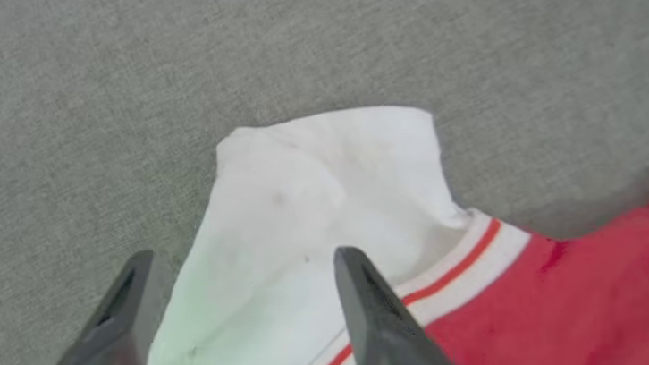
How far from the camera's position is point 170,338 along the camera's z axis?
0.492 feet

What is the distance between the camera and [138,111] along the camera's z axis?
0.560 feet

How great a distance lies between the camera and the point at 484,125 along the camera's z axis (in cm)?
18.2

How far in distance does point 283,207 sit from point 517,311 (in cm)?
9.2

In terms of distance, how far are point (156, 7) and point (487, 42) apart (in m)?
0.133

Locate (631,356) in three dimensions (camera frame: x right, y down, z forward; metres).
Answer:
(0.111, 0.063, 0.168)

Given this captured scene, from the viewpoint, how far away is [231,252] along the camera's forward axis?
0.154 m

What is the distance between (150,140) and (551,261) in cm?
15.6

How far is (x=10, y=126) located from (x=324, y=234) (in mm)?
138

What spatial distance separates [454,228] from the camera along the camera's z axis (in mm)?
164

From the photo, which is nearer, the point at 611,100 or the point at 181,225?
the point at 181,225

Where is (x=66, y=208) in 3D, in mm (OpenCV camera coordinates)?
(-103, 10, 162)

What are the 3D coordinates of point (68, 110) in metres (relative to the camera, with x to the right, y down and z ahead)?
(-0.105, -0.030, 0.169)

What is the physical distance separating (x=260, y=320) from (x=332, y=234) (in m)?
0.041

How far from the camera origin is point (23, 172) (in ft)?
0.535

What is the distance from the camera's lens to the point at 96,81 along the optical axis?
0.172 metres

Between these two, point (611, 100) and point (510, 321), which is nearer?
point (510, 321)

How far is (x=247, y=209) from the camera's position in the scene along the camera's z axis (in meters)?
0.155

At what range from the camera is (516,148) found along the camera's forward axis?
0.182 meters

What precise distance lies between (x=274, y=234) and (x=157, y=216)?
0.159 feet
